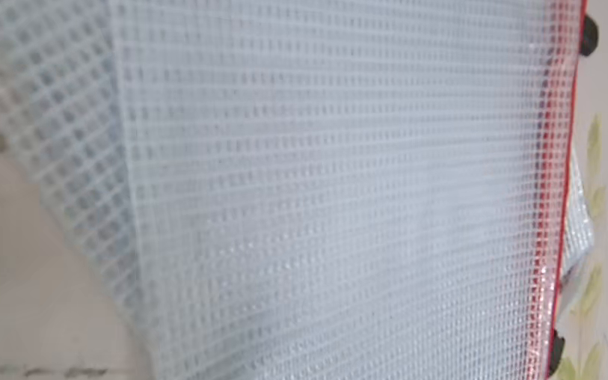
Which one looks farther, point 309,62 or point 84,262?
point 309,62

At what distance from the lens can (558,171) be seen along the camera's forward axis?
22.5cm

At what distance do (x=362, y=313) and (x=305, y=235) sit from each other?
3.1cm

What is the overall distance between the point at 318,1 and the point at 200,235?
57 millimetres

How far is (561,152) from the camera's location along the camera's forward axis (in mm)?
227

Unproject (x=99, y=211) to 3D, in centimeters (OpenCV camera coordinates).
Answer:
(-3.8, 0.4, 8.8)

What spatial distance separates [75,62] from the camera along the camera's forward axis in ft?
0.274

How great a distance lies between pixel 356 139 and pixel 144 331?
69 millimetres

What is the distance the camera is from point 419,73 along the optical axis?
14.8 centimetres

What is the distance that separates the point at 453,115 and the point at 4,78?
0.411 ft

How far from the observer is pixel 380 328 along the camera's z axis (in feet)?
0.469

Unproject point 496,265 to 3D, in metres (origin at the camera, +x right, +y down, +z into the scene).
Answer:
(0.069, 0.026, 0.190)

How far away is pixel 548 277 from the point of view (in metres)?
0.228

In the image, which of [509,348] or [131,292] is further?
[509,348]

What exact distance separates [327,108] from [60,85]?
0.062 metres

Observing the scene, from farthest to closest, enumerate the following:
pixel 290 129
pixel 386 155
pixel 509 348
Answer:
pixel 509 348, pixel 386 155, pixel 290 129

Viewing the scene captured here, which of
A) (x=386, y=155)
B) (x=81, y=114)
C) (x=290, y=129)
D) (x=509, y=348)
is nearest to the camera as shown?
(x=81, y=114)

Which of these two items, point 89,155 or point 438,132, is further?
point 438,132

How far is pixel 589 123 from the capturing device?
269 millimetres

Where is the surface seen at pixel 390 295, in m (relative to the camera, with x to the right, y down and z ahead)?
(0.024, 0.029, 0.146)

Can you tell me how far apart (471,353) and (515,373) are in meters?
0.042

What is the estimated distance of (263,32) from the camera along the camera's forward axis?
0.356ft

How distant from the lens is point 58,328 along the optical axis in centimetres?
8.4
